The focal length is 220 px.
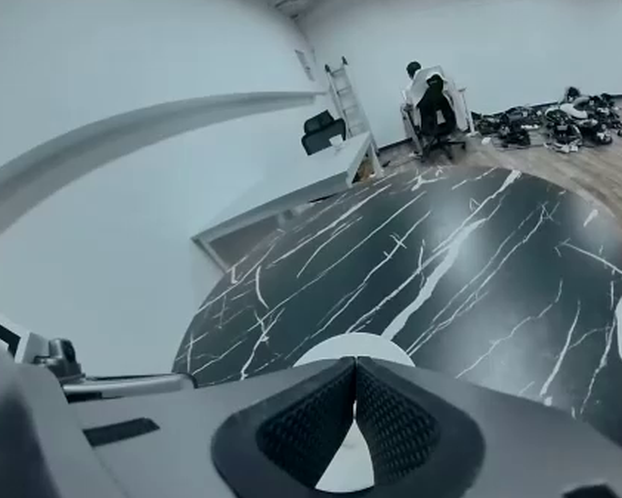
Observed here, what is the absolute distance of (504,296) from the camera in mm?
178

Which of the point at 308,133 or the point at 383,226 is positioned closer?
the point at 383,226

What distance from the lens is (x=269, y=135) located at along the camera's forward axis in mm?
2115

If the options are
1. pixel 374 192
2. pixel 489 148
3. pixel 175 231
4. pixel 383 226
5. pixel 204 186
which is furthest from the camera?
pixel 489 148

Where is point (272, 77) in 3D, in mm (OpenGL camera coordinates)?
(-487, 1847, -2112)

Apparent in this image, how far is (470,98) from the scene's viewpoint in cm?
275.9

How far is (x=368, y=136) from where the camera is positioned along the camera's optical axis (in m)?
1.346

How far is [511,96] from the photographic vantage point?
2.413 m

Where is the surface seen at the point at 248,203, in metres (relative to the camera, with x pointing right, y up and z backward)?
(-0.329, 0.238, -1.173)

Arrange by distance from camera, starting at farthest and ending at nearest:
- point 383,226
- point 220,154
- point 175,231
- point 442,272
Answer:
point 220,154
point 175,231
point 383,226
point 442,272

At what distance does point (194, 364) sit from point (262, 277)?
219 millimetres

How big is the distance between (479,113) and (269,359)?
4.623 metres

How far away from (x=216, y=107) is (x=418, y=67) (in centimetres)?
239.3

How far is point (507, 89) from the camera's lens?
2.384 metres

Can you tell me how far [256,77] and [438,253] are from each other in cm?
240.2

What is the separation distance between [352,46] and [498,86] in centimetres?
264.6

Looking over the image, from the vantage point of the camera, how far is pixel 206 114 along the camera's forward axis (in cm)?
149.0

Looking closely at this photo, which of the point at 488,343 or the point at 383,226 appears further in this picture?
the point at 383,226

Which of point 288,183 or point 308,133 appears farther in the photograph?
point 308,133

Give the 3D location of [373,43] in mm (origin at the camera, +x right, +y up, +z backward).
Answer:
(887, 3509, -2887)

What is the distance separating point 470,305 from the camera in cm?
19.6

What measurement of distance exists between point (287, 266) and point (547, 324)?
0.434 m

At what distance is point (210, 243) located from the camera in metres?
1.310
